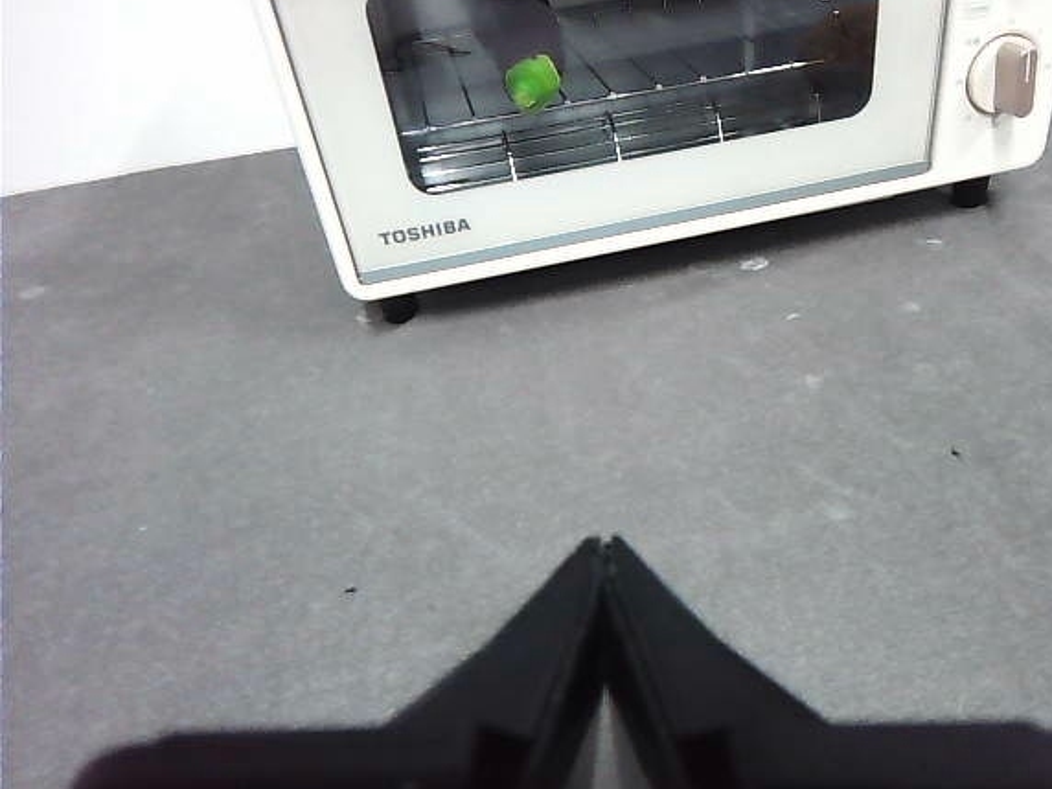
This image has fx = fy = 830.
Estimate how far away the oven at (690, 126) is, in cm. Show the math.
Physical size ~ 35.8 cm
Edge pixels: (295, 126), (1047, 126)
Size in the image = 1047 - 295 = 752 px
Depth = focal length * physical size / size in the image = 830 * 35.8 / 752 = 39.5 cm
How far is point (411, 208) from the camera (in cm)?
38.0
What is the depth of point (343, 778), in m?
0.053
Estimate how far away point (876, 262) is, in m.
0.428
